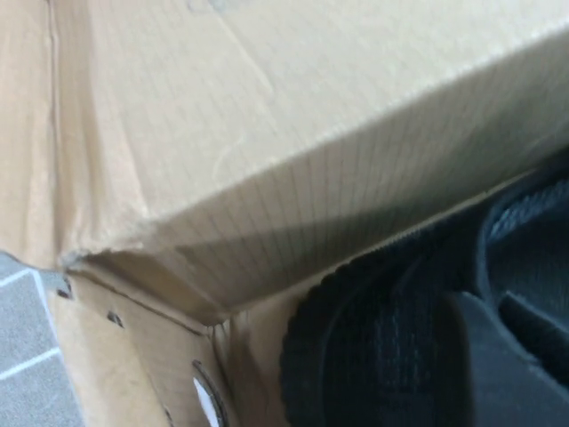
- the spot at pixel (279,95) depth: 13.7 centimeters
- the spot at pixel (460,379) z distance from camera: 7.8 centimeters
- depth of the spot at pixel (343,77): 13.5 centimeters
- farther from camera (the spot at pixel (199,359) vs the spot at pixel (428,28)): The spot at pixel (199,359)
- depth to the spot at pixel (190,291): 16.8 centimeters
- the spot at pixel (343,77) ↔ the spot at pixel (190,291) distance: 7.9 centimeters
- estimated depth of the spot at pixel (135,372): 11.4 centimeters
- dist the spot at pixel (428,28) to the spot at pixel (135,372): 11.0 centimeters
